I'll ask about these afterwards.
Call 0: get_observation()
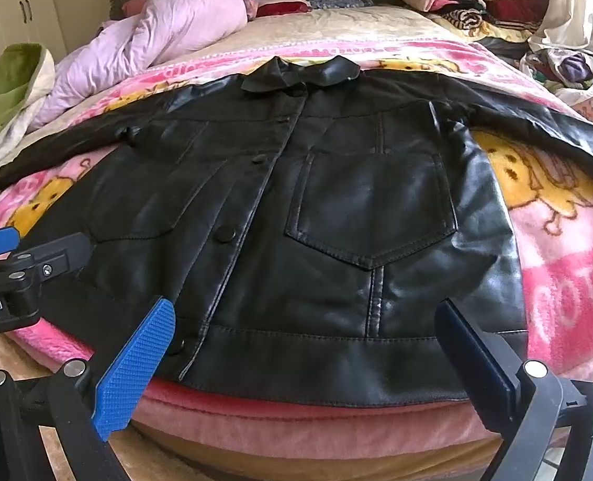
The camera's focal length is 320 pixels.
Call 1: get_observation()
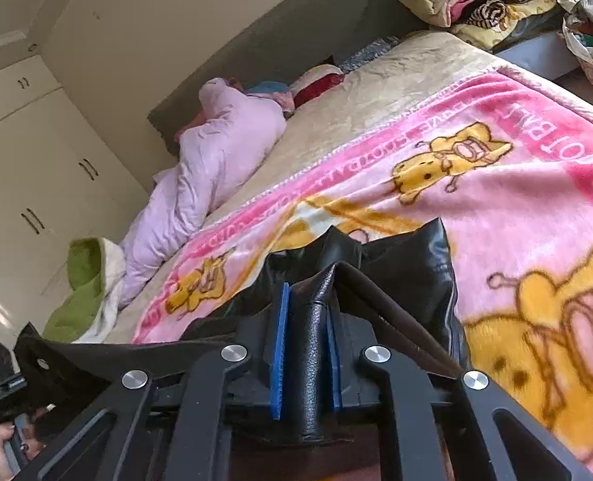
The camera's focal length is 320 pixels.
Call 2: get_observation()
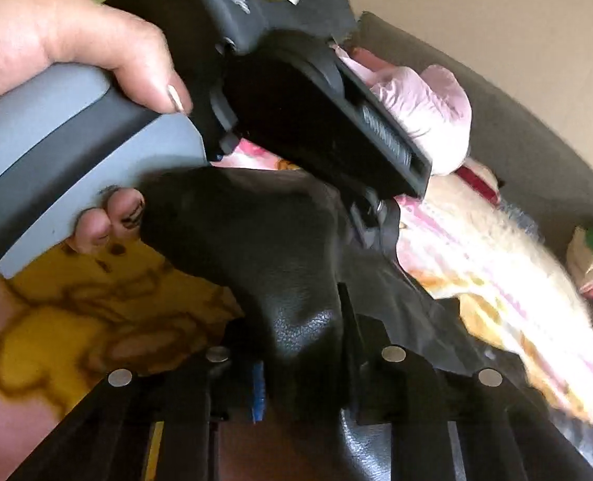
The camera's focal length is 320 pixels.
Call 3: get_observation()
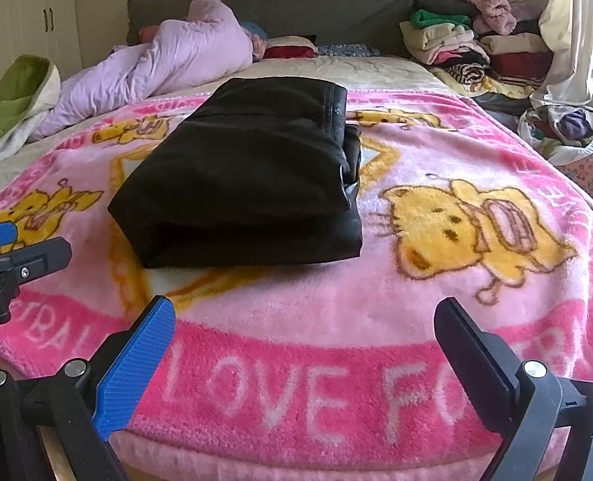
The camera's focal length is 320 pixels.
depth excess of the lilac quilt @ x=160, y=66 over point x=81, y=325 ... 72.3 centimeters
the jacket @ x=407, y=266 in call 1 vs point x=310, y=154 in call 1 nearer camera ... The jacket @ x=407, y=266 in call 1
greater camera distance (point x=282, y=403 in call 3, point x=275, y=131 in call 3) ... Point x=275, y=131 in call 3
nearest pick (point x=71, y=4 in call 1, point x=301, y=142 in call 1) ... Point x=301, y=142 in call 1
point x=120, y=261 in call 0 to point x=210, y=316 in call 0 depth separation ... 3.7 centimeters
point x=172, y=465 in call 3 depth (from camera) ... 16.0 centimeters
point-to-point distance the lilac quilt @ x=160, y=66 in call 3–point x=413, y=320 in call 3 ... 113.8 centimeters
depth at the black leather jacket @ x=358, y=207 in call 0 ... 25.9 centimeters
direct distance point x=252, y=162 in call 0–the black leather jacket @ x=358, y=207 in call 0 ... 13.2 centimeters
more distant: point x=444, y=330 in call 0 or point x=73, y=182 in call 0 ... Point x=73, y=182 in call 0
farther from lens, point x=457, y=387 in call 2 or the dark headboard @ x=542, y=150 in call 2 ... The dark headboard @ x=542, y=150 in call 2
